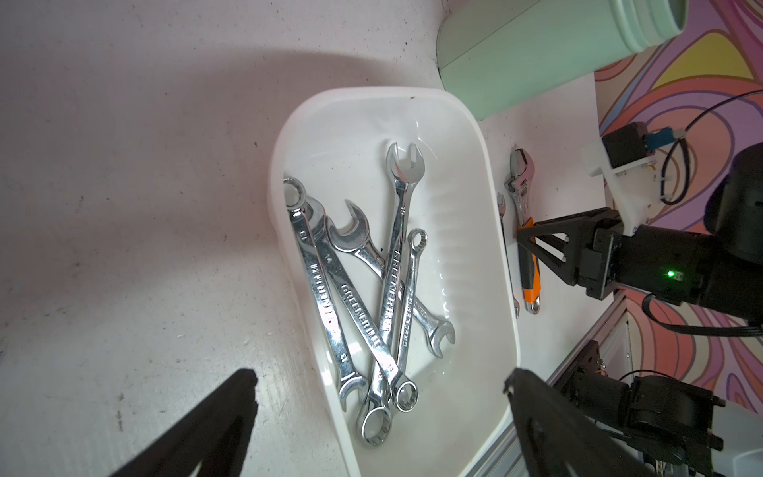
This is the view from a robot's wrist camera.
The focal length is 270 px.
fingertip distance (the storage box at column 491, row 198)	16.6 centimetres.
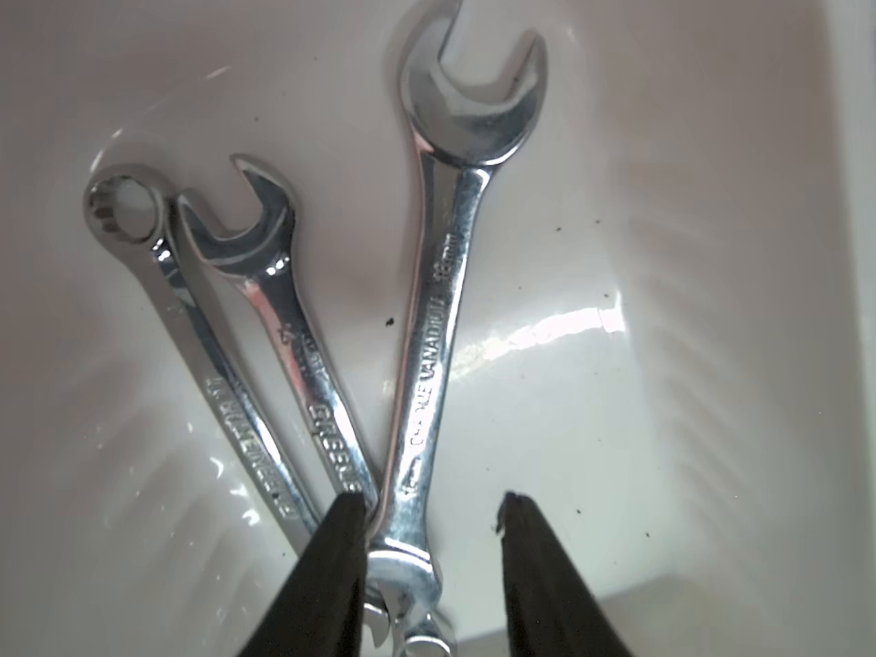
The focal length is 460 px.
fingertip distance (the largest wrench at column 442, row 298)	5.3 centimetres.
